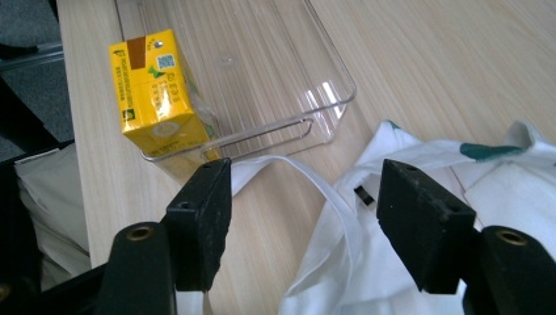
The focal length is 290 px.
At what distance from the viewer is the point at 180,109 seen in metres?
0.154

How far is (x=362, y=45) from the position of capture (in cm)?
31.1

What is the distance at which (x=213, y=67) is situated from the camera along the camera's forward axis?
0.301 m

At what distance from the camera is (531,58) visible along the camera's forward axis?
301 mm

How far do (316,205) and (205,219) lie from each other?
7.33 inches

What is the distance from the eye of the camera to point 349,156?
263 millimetres

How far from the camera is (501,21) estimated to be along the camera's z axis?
32.0 centimetres

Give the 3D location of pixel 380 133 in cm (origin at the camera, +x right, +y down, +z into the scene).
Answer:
(8.8, -2.1, 24.1)

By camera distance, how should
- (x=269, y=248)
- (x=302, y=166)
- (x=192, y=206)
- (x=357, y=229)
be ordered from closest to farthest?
1. (x=192, y=206)
2. (x=357, y=229)
3. (x=302, y=166)
4. (x=269, y=248)

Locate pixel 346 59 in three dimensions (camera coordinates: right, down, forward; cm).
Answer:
(7.5, -10.5, 30.4)

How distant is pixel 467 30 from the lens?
316mm

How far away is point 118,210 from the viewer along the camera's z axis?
24.7 cm

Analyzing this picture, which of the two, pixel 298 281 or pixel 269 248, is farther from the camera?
pixel 269 248

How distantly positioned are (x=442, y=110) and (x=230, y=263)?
246 millimetres

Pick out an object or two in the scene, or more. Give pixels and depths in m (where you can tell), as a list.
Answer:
- clear plastic tray (262,72)
- white cloth bag (380,247): 0.214 m
- yellow drink carton (154,92): 0.157 m

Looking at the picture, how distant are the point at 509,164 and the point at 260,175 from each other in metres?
0.197

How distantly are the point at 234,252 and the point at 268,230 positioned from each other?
33mm

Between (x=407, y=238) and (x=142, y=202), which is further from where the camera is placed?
(x=142, y=202)
